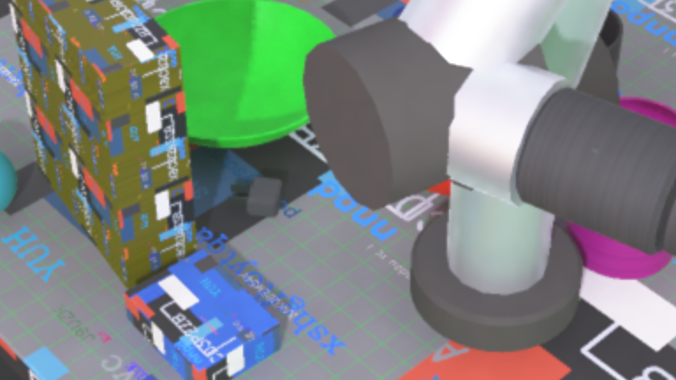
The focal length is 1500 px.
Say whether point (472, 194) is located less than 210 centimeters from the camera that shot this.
Yep.

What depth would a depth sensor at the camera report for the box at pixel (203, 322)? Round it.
Somewhere near 104 centimeters.

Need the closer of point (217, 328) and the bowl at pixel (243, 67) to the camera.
Point (217, 328) is the nearer one.

